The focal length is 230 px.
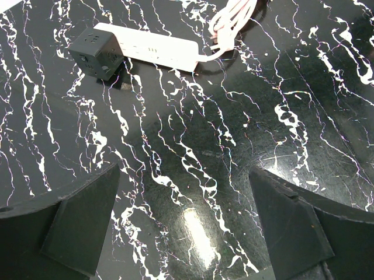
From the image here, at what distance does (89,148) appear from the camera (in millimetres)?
410

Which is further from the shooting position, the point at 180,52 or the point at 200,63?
the point at 200,63

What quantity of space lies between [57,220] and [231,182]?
0.29 meters

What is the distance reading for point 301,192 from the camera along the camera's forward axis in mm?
97

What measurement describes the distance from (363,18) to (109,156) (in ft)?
1.53

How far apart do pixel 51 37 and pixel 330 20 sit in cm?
53.8

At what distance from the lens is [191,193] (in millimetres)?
355

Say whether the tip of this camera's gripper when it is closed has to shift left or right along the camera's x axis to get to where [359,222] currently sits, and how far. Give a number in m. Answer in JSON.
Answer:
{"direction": "right", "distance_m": 0.045}

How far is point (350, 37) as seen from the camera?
350 mm

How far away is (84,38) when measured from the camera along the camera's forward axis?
380mm

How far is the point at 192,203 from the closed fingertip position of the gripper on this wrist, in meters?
0.22

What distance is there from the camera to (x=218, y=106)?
374mm

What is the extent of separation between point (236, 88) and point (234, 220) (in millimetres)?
208

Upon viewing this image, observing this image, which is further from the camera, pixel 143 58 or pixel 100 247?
pixel 143 58

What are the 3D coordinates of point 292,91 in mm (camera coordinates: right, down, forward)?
(163, -79, 353)

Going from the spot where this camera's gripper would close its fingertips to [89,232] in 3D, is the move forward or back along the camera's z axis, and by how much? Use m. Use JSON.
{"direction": "back", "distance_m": 0.043}

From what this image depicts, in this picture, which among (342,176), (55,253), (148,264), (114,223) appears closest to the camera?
(55,253)

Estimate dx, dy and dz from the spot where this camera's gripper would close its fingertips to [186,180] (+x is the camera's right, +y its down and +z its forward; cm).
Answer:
(-0.1, 4.1, 21.2)

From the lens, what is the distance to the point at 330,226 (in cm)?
6.7

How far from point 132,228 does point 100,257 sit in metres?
0.07

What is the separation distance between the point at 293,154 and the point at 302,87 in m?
0.11

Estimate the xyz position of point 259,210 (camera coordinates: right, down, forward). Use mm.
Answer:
(42, 40, 132)

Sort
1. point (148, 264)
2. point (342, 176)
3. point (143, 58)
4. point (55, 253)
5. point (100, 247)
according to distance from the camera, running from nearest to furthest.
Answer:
point (55, 253) → point (100, 247) → point (342, 176) → point (148, 264) → point (143, 58)

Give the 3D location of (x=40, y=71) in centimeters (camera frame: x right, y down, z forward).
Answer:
(-30.8, -14.8, 47.2)

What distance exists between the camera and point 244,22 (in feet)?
1.21

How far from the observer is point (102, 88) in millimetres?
430

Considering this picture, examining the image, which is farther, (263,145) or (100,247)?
(263,145)
